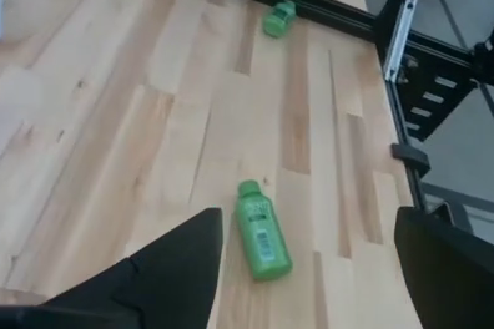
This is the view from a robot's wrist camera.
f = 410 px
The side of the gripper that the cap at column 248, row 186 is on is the left.
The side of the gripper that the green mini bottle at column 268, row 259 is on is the left.
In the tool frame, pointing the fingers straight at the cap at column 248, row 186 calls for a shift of 4.2 cm to the left and 11.8 cm down.
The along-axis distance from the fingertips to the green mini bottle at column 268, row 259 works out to 21.7 cm.
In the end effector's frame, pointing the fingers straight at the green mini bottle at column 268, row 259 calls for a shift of 2.0 cm to the left and 16.1 cm down.
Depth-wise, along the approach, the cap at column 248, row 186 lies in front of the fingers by 28.4 cm.
